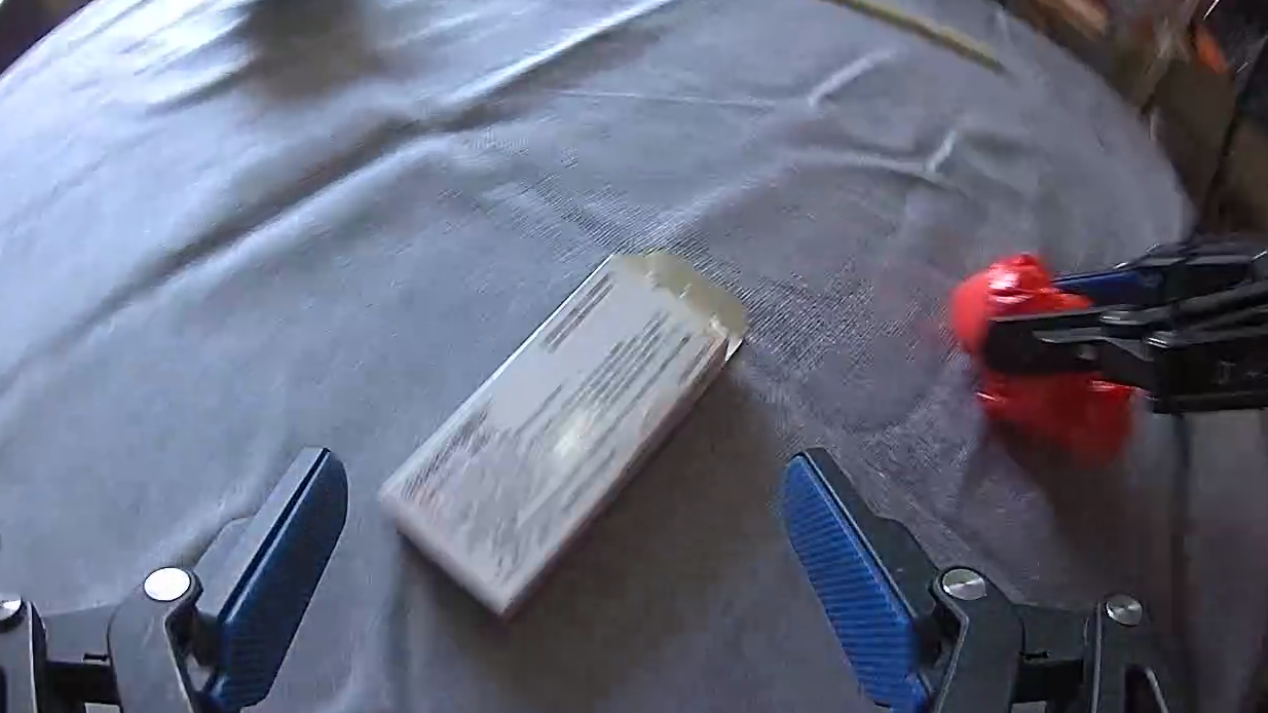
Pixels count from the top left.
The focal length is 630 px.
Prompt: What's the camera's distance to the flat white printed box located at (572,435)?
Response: Estimated at 16.3 centimetres.

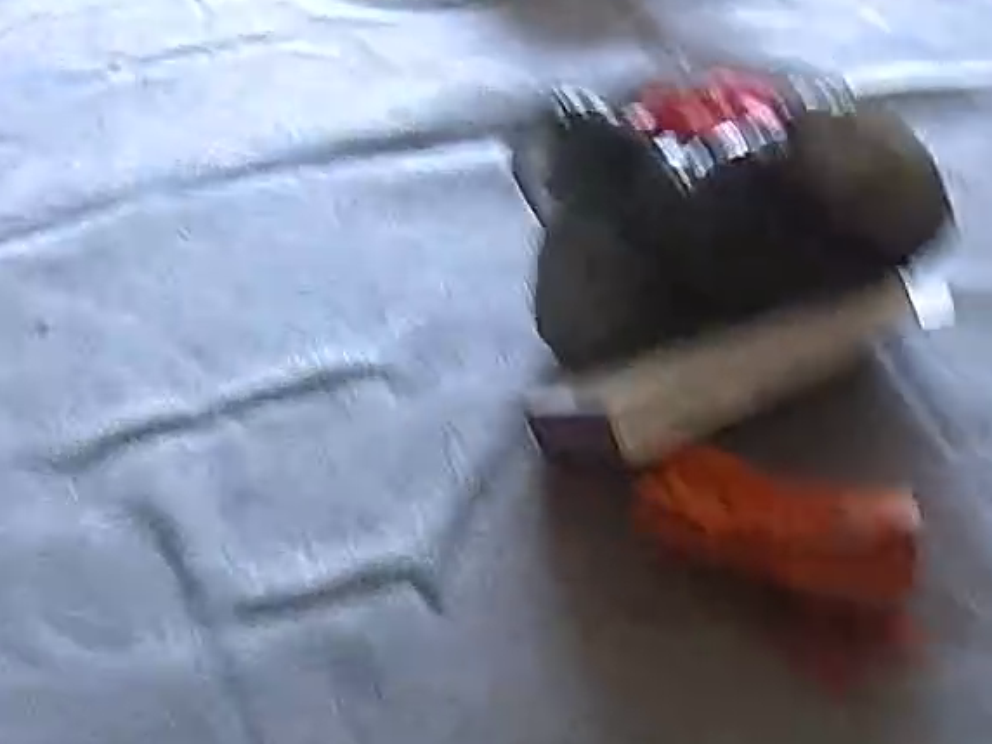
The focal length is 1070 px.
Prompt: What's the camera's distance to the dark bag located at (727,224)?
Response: Estimated at 24.2 centimetres.

